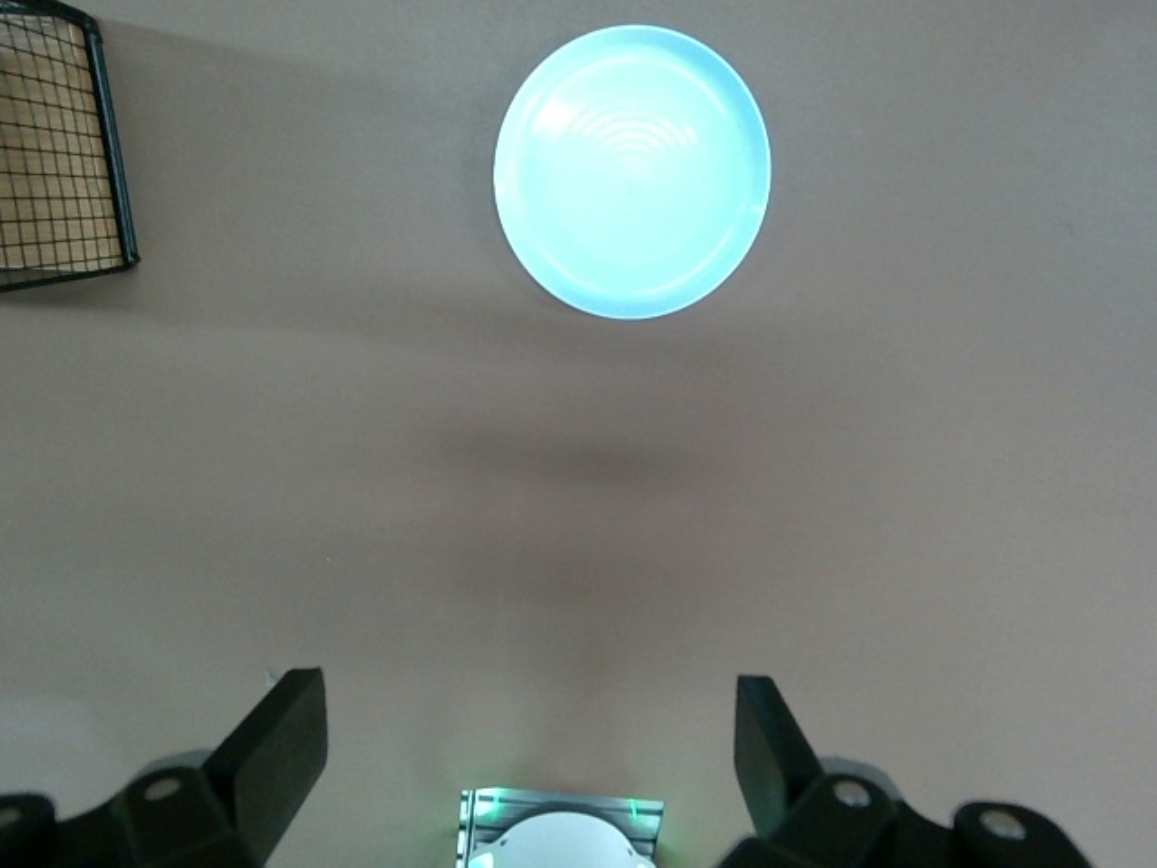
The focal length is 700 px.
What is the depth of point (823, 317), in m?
0.519
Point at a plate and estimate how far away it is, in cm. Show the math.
Position in the image: (633, 154)
Opposite edges: (530, 273), (733, 70)
Size in pixels = sqrt((733 - 530)^2 + (273 - 70)^2) = 287 px
True size ≈ 18.8 cm
Depth = focal length * true size / size in pixels = 700 * 18.8 / 287 = 45.9 cm
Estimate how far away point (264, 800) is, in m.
0.121
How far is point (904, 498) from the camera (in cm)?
57.1
